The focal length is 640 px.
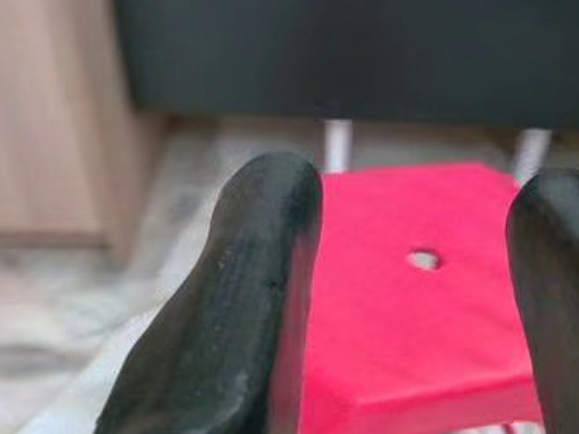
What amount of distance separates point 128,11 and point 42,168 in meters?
0.269

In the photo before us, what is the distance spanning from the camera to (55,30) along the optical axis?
2.704ft

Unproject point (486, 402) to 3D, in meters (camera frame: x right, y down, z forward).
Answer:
(0.152, 0.144, 0.481)

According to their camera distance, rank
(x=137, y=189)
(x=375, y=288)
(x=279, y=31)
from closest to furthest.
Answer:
1. (x=375, y=288)
2. (x=279, y=31)
3. (x=137, y=189)

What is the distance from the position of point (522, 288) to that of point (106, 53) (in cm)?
96.4

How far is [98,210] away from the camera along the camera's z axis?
1.038 m

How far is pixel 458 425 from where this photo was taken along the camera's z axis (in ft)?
1.608

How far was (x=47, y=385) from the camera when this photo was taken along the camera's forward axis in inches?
38.77

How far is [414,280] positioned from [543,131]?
806mm

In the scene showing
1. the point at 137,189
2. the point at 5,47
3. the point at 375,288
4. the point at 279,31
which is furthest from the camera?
the point at 137,189

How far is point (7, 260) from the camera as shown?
1.153 m

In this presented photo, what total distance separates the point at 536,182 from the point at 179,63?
99.6 cm

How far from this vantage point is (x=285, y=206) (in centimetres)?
8.0

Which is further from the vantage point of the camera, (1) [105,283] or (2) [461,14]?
(1) [105,283]

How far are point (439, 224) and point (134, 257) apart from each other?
70.6 cm

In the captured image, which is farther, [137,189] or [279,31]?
[137,189]

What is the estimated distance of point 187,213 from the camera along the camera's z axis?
1253mm

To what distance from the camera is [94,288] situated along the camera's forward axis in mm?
1114

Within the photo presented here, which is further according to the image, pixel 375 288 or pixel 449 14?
pixel 449 14

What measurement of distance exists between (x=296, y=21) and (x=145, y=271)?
20.00 inches

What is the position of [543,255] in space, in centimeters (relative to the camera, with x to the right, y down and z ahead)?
(3.5, 0.5, 8.3)

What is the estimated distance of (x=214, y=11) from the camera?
967 mm

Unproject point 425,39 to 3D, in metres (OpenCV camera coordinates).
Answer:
(0.219, -0.287, 0.981)
